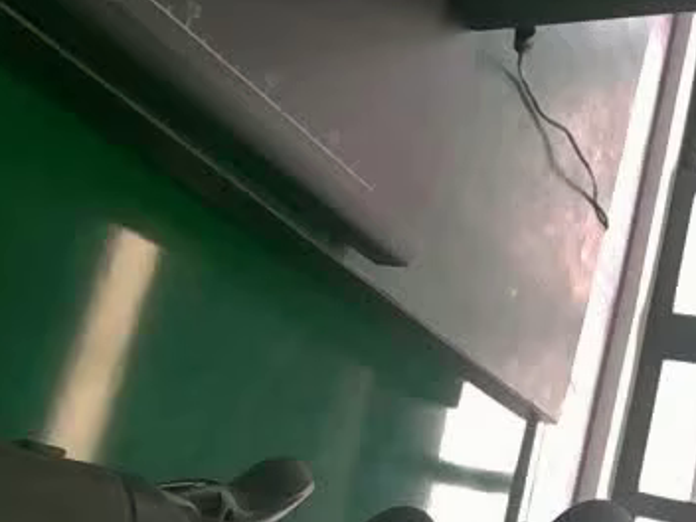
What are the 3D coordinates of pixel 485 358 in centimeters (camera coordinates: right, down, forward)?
(10.3, 7.4, 62.7)

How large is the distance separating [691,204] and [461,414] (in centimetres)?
295.4

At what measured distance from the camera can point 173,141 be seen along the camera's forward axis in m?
0.384

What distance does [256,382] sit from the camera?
1.588 feet

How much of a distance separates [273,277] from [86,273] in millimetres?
123

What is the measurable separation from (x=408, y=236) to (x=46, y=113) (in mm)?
197

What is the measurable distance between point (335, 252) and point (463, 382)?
24.5 cm

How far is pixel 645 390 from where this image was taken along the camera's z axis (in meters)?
3.183

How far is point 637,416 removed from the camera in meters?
3.158

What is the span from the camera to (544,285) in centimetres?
70.7

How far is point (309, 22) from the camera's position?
0.393 metres

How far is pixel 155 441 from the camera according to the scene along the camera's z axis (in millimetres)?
427

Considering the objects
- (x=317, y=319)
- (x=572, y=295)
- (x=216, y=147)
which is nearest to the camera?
(x=216, y=147)

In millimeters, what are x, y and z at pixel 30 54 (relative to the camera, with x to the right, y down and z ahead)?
(-122, -79, 343)

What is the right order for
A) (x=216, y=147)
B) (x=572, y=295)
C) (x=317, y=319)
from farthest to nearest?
(x=572, y=295)
(x=317, y=319)
(x=216, y=147)

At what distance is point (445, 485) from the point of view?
0.668m

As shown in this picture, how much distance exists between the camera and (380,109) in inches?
17.46

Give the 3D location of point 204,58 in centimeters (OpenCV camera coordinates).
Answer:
(-5.5, -7.9, 34.3)

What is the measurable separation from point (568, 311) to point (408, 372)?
0.716 ft

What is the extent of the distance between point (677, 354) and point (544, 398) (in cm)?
261.9

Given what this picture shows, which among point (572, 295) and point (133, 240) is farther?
point (572, 295)

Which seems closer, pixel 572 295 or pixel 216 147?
pixel 216 147

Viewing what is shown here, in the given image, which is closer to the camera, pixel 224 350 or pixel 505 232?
pixel 224 350
